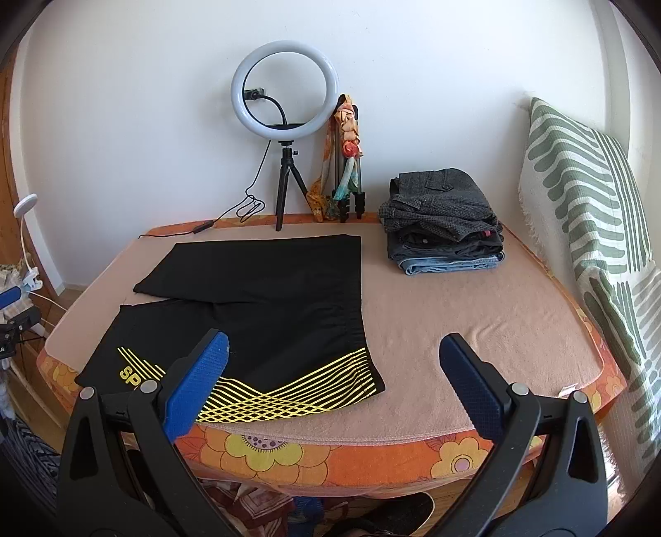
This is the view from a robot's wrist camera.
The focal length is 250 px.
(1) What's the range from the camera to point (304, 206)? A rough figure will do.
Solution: Approx. 72 cm.
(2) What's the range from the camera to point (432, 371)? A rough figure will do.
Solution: Approx. 29 cm.
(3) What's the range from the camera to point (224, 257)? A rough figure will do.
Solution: Approx. 52 cm.
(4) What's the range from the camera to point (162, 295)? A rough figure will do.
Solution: Approx. 42 cm.
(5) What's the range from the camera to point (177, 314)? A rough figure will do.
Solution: Approx. 37 cm.
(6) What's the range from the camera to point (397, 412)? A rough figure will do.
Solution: Approx. 25 cm.
